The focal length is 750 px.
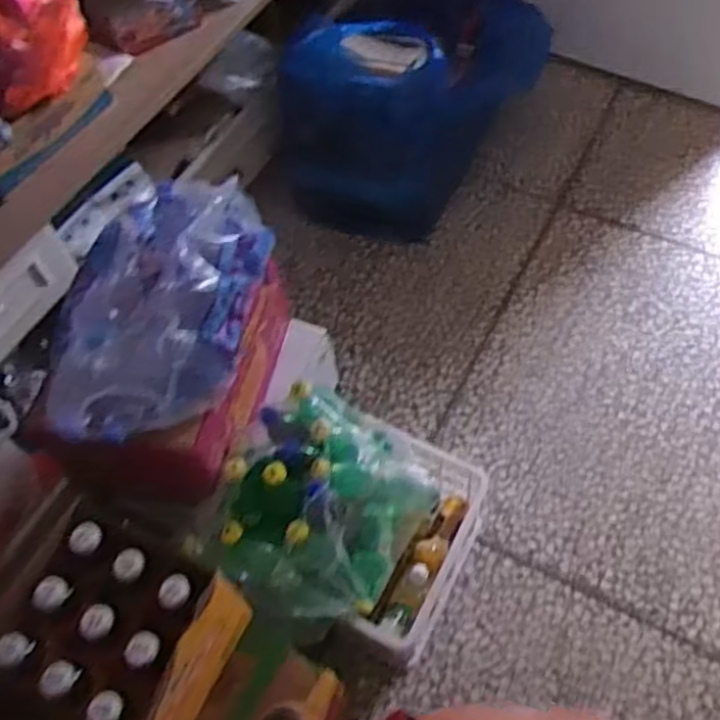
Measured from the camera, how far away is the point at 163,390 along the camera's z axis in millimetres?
1028

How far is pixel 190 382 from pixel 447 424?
2.440 ft

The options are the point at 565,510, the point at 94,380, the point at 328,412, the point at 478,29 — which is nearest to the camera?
the point at 94,380

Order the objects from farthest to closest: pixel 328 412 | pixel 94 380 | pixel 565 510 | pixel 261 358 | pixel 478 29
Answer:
pixel 478 29, pixel 565 510, pixel 261 358, pixel 328 412, pixel 94 380

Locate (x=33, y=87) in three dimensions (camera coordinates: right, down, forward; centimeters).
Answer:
(-52.7, -44.1, 121.7)

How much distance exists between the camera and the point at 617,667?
4.455ft

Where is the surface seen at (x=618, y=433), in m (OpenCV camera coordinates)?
(0.556, 0.158, 1.587)

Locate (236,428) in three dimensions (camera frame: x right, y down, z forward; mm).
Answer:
(-199, 110, 1228)

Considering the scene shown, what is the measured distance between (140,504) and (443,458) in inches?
21.40

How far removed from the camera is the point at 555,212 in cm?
189.4

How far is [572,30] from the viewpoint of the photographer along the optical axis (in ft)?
6.275

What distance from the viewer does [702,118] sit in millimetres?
1971

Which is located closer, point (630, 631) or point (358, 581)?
point (358, 581)

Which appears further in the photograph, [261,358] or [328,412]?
[261,358]

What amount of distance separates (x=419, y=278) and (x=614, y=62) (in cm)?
82.4

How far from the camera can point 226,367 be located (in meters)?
1.091

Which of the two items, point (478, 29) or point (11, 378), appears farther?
point (478, 29)

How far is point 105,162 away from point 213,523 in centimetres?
83.2

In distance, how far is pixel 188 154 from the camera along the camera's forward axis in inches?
65.71

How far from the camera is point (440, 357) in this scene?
5.653ft

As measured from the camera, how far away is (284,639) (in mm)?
1161

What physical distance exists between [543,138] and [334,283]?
705 millimetres

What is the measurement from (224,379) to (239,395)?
0.553 feet
